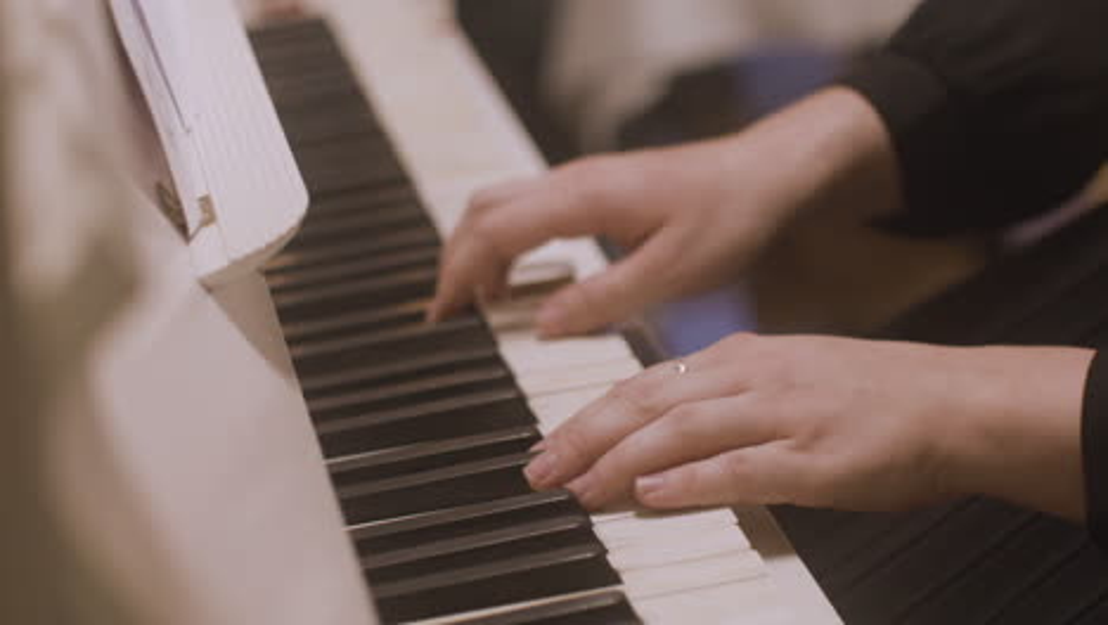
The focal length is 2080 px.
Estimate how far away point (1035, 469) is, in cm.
72.4
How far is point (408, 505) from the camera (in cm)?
72.5
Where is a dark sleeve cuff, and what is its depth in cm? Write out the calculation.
Position in the image: (915, 136)
Opposite edges: (893, 50), (941, 233)
Apparent size = √((941 - 893)² + (233 - 50)²) = 189 px
Physical size ≈ 8.2 cm
Distance = focal length · physical size / apparent size = 2080 · 8.2 / 189 = 90.2 cm
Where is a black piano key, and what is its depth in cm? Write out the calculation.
Position in the image: (479, 550)
Opposite edges: (363, 571), (590, 529)
Apparent size = √((590 - 363)² + (571 - 529)²) = 231 px
Physical size ≈ 7.8 cm
Distance = focal length · physical size / apparent size = 2080 · 7.8 / 231 = 70.2 cm
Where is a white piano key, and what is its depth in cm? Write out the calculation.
Position in the image: (692, 574)
Opposite edges: (623, 585), (763, 564)
Apparent size = √((763 - 623)² + (585 - 564)²) = 142 px
Physical size ≈ 4.8 cm
Distance = focal length · physical size / apparent size = 2080 · 4.8 / 142 = 70.3 cm
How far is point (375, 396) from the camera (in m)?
0.789
